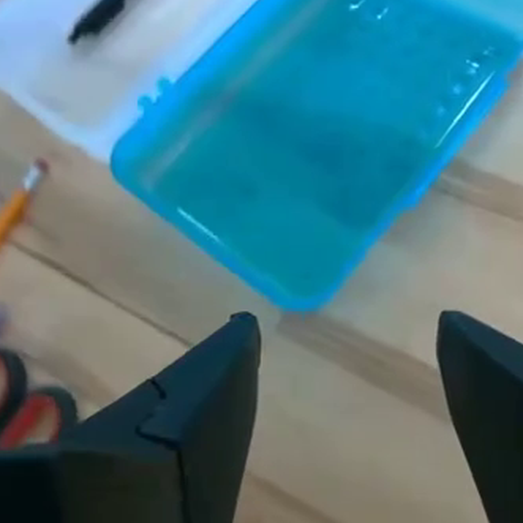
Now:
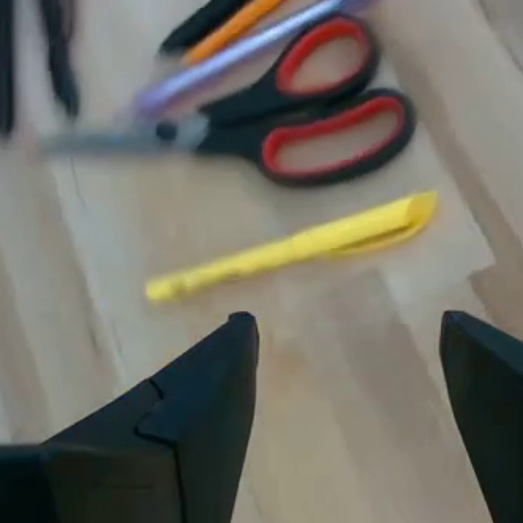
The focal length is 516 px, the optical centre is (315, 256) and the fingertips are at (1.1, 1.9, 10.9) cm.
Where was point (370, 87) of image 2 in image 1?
[27, 397]
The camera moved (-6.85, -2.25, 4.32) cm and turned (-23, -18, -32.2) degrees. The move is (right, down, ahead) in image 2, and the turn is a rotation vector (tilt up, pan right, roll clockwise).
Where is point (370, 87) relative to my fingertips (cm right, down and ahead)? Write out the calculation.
Same point in image 1: (27, 397)
Lens distortion: small
With the camera's turn undone = (27, 397) rotated by (23, 18, 32.2) degrees = (231, 74)
Parallax in x = 231 - 370 = -139 px
Pixels from centre = 231 - 315 = -84 px
Depth = (focal length * move right - pixels from centre * move ahead) / parallax = (516 * (-6.85) - (-84) * 4.32) / (-139) = (-3534.6 - (-362.88)) / (-139) = -3171.72 / (-139) = 22.8 cm
Right of the camera = (x - centre x) * depth / focal length = (370 - 315) * 22.8 / 516 = 2.4 cm
Down from the camera = (y - centre y) * depth / focal length = (87 - 256) * 22.8 / 516 = -7.5 cm
From the fingertips = (right, down, depth) - fingertips = (2.4, -7.5, 22.8) - (1.1, 1.9, 10.9) = (1.3, -9.4, 11.9) cm
Between the fingers? no
